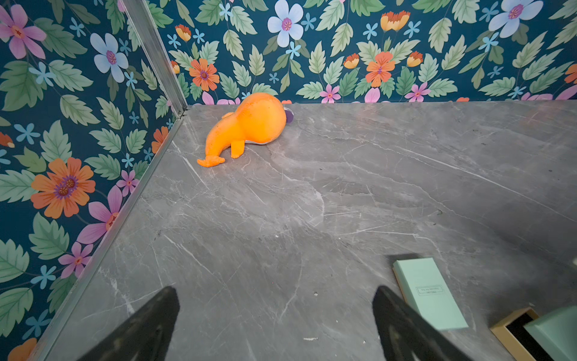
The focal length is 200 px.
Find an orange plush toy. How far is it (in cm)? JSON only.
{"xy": [255, 124], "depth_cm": 44.1}
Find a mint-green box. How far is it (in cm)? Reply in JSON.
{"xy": [425, 291], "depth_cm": 26.4}
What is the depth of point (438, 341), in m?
0.07
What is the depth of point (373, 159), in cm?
44.4
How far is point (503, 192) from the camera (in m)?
0.38
